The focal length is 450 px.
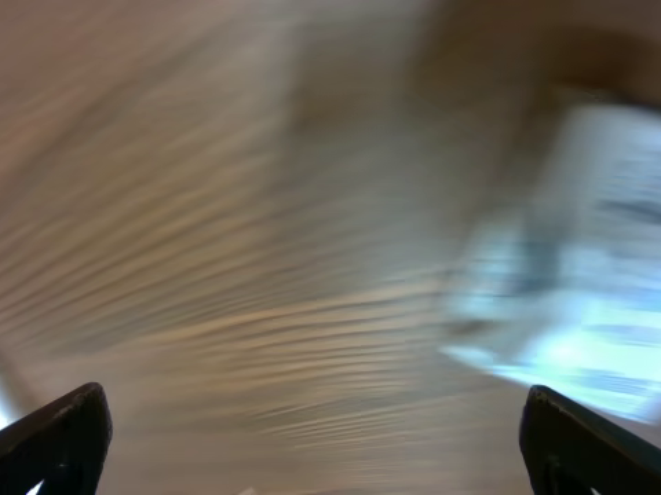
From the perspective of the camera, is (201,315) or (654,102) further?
(201,315)

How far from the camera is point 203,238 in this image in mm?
199

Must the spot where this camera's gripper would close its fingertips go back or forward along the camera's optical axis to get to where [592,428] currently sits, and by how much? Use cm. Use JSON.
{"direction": "back", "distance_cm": 2.1}

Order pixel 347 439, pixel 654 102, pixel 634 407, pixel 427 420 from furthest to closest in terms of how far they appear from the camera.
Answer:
pixel 347 439 → pixel 427 420 → pixel 634 407 → pixel 654 102

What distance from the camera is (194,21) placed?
5.72 inches

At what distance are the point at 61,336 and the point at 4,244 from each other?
69mm

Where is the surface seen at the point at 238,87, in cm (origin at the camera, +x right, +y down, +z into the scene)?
(-3.2, -5.6, 15.6)

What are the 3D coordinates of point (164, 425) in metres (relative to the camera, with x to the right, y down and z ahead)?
(-0.115, 0.123, 0.304)

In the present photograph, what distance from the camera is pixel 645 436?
216 mm

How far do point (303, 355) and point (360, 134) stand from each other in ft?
0.404

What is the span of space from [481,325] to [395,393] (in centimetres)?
6.5

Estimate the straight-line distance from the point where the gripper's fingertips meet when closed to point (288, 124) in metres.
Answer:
0.103

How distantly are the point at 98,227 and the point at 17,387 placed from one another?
0.642 feet

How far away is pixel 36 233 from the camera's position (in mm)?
218

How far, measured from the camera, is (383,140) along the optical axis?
0.516ft

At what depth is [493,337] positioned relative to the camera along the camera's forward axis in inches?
7.79

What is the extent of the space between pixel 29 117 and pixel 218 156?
3.29 inches

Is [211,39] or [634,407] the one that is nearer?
[211,39]

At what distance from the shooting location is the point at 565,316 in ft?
0.592

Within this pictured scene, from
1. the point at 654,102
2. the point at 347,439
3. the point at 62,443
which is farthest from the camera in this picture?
the point at 347,439

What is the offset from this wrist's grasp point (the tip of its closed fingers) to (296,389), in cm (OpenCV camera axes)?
(-1.5, 4.5, 15.4)

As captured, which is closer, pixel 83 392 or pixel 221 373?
pixel 83 392

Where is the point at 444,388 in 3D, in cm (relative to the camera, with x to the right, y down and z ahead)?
(5.6, 7.0, 22.4)

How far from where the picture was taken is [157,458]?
0.335 meters

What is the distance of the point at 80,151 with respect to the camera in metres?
0.184

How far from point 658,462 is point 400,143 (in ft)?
0.382

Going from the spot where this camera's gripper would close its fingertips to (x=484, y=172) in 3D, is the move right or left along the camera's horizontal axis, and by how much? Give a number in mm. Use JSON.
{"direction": "right", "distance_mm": 57}
